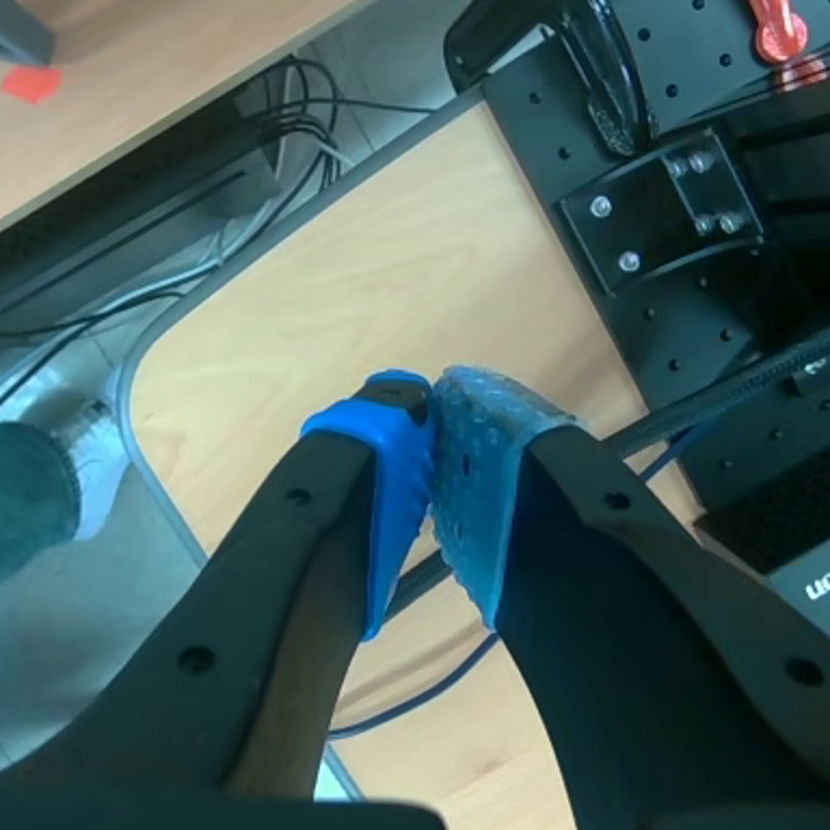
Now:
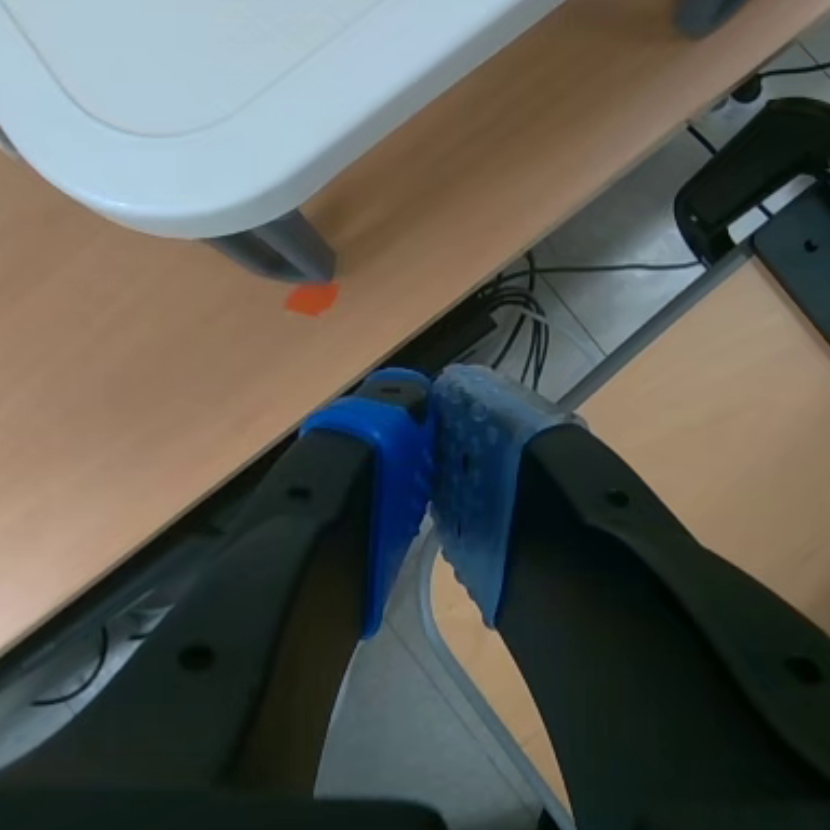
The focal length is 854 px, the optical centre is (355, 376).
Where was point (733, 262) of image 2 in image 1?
[462, 105]
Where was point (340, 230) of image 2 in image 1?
[62, 13]
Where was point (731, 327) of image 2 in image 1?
[452, 169]
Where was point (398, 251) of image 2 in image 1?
[131, 43]
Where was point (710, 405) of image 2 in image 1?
[421, 244]
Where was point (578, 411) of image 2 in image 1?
[294, 235]
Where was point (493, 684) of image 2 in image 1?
[185, 492]
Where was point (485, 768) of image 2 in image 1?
hidden
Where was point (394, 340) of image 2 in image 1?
[119, 139]
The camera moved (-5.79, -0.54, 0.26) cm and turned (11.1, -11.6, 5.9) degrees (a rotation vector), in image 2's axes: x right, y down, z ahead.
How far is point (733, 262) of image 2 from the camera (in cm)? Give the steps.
In image 1: (462, 105)
Lens distortion: small
Corrected for the turn = (462, 105) rotated by (-11.1, 11.6, -5.9) degrees = (616, 253)
Disparity in x = 616 - 733 = -117 px
Pixels from centre = 616 - 355 = 261 px
Depth = (focal length · move right - pixels from centre · move ahead) / disparity = (854 · (-5.79) - 261 · 0.26) / (-117) = (-4944.66 - 67.86) / (-117) = -5012.52 / (-117) = 42.8 cm
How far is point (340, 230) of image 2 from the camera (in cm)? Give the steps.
In image 1: (62, 13)
Lens distortion: small
Corrected for the turn = (62, 13) rotated by (-11.1, 11.6, -5.9) degrees = (232, 228)
Disparity in x = 232 - 340 = -108 px
Pixels from centre = 232 - 355 = -123 px
Depth = (focal length · move right - pixels from centre · move ahead) / disparity = (854 · (-5.79) - (-123) · 0.26) / (-108) = (-4944.66 - (-31.98)) / (-108) = -4912.68 / (-108) = 45.5 cm
